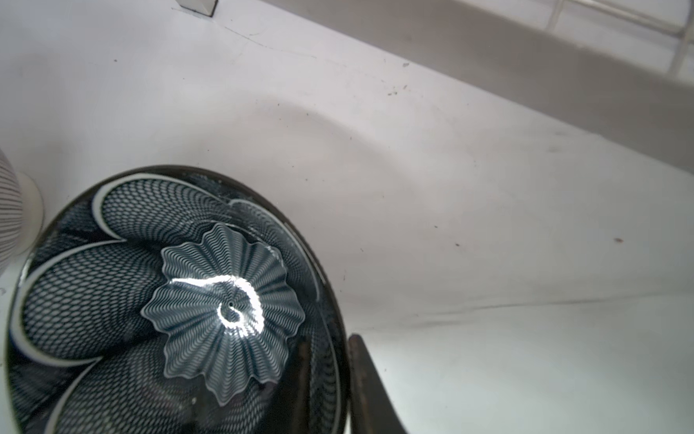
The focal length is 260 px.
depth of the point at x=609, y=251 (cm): 13.2
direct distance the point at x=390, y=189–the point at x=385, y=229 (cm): 1.8
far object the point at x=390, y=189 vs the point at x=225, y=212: point at x=390, y=189
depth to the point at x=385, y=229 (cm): 13.3
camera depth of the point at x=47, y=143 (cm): 13.5
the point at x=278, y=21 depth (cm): 12.8
